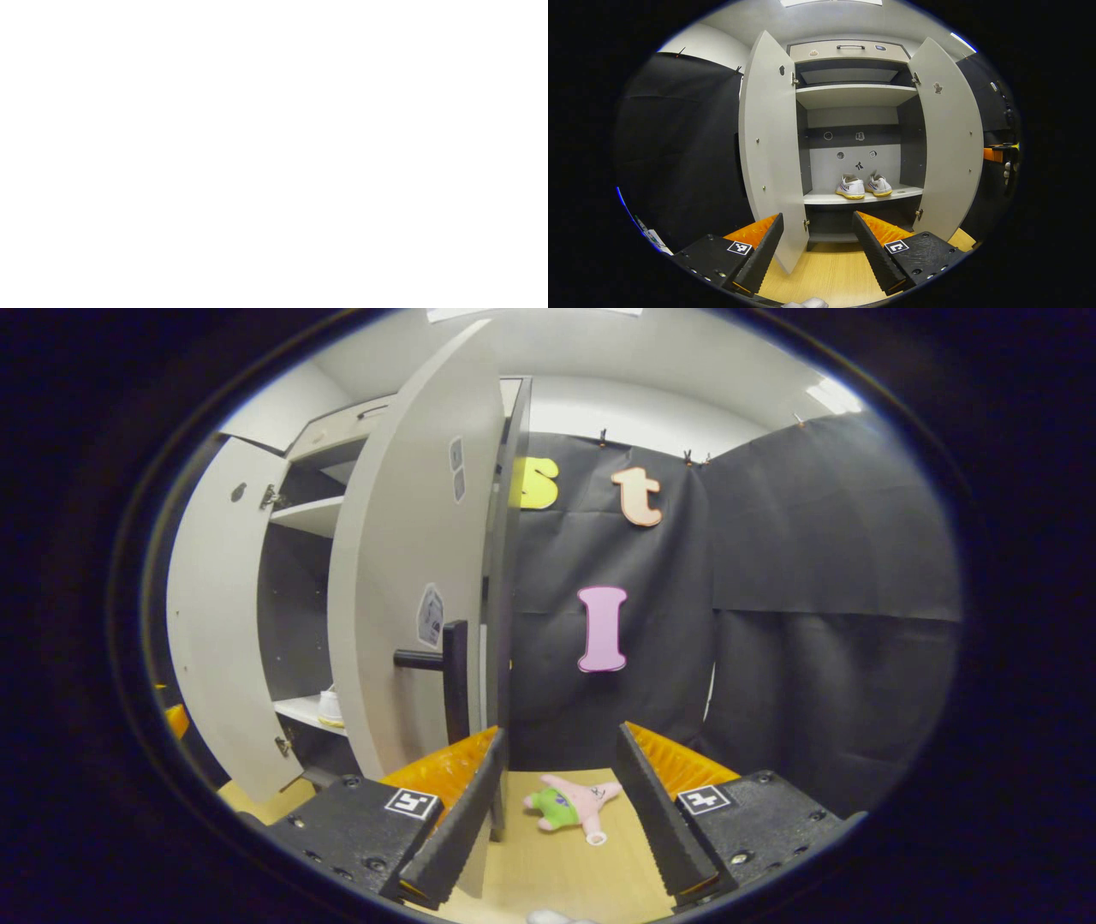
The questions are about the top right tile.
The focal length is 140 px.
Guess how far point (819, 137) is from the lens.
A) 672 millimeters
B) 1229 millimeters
A)
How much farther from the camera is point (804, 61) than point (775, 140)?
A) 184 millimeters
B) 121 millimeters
B)
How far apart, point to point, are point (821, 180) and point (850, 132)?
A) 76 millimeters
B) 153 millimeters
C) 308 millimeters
C)
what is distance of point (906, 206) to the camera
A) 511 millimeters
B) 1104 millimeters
A)
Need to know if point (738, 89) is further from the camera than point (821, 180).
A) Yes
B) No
A)
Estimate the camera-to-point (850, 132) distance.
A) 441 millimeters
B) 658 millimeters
B)
